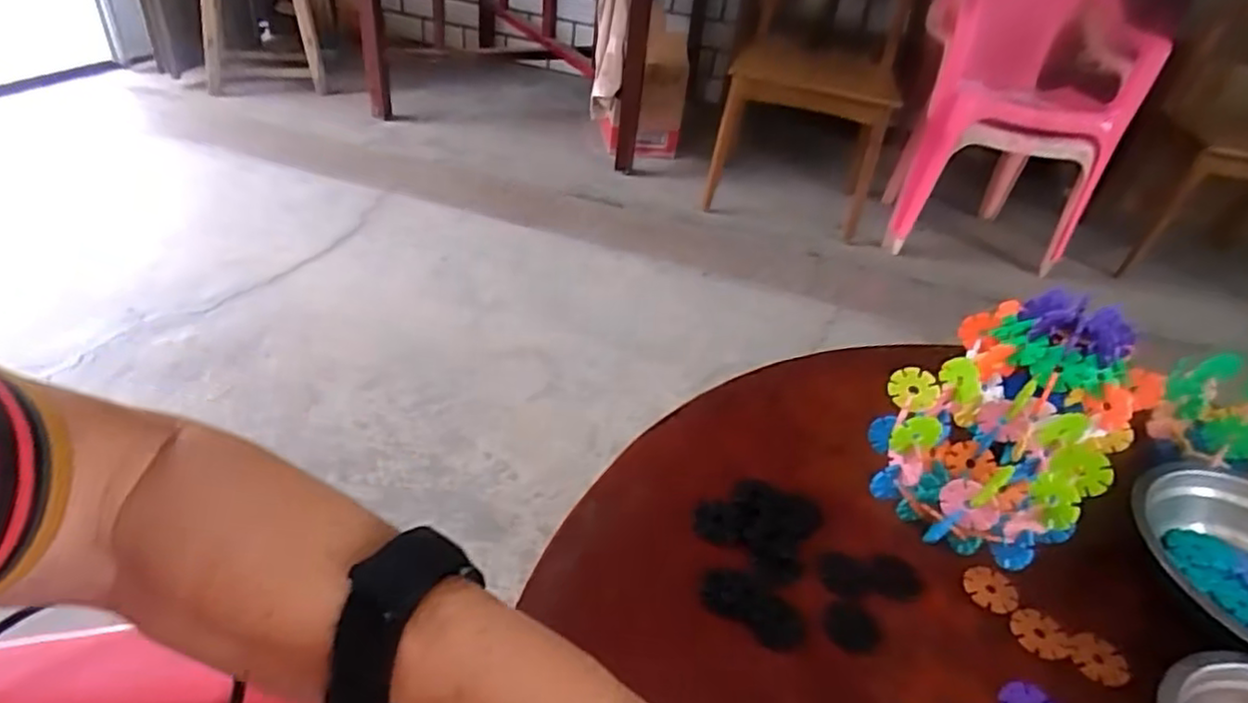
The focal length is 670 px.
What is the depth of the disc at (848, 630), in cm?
40.0
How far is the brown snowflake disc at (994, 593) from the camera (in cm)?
42.7
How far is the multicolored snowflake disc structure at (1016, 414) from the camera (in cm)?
45.4
